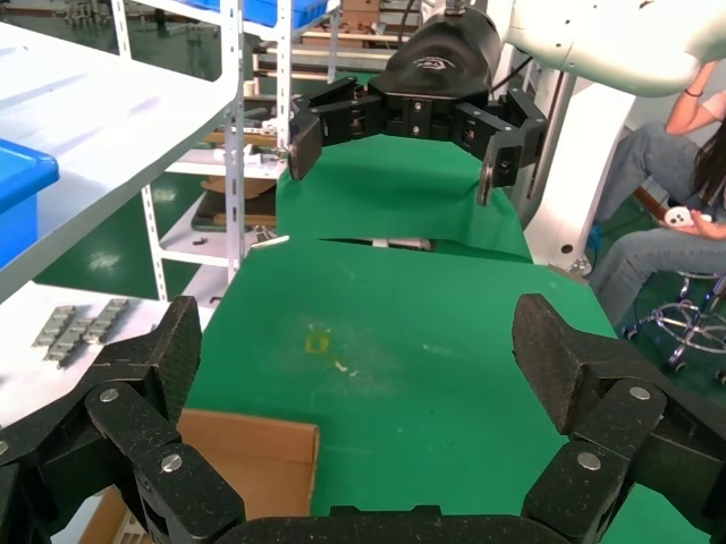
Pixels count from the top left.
The camera sees the box at (258, 459) at a depth of 0.522 m.
Looking at the spot at (649, 205) and the spot at (326, 450), the one further back is the spot at (649, 205).
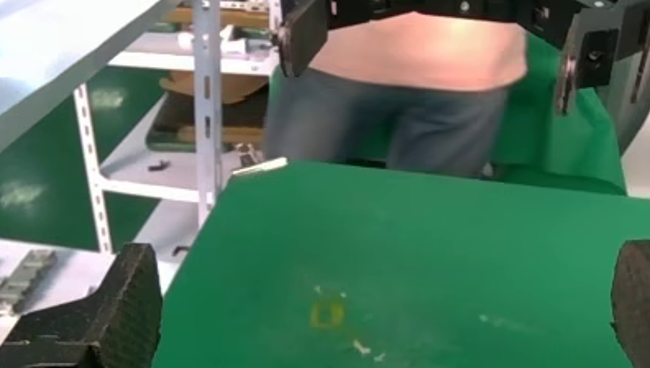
The camera sees the spot at (514, 105) at a depth of 1.330 m.
Looking at the spot at (243, 127) and the spot at (429, 219), the one further back is the spot at (243, 127).
